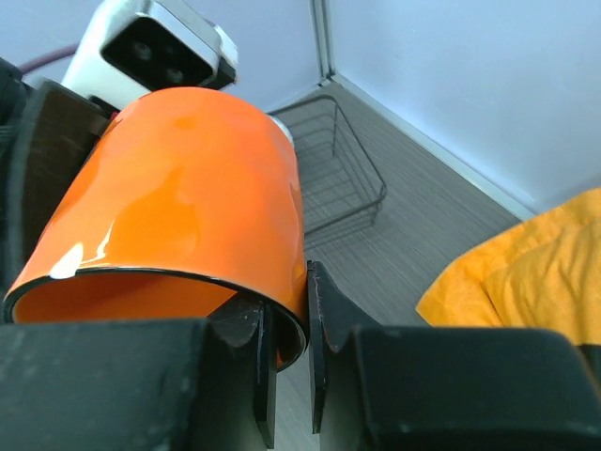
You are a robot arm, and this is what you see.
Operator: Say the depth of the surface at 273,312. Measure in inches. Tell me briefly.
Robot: Depth: 3.8 inches.
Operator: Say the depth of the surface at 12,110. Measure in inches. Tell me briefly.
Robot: Depth: 7.9 inches.
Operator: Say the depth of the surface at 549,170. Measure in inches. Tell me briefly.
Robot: Depth: 21.0 inches.
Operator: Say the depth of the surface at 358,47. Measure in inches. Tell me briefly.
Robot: Depth: 29.7 inches.
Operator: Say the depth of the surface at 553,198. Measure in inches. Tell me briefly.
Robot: Depth: 21.8 inches.
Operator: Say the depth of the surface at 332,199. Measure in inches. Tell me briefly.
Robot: Depth: 25.8 inches.
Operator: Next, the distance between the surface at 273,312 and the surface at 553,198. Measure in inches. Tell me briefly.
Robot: Approximately 23.7 inches.
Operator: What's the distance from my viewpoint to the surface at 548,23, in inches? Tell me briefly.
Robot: Roughly 16.8 inches from the viewpoint.
